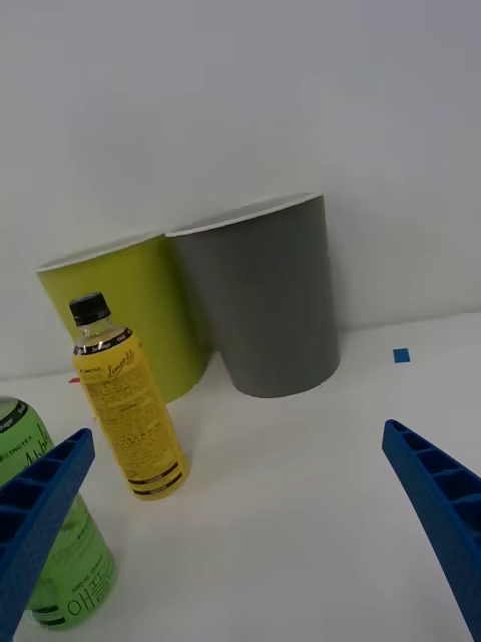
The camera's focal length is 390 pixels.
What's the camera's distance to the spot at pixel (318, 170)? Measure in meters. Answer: 0.549 meters, roughly.
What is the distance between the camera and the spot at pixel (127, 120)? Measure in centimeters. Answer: 57.8 centimeters or so.
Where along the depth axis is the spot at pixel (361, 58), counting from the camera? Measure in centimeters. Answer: I'd say 48.5 centimeters.
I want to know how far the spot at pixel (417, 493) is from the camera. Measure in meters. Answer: The depth is 0.117 meters.
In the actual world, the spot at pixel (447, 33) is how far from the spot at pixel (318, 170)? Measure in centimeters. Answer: They're about 20.5 centimeters apart.
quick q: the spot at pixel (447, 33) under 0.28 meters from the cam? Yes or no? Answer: no
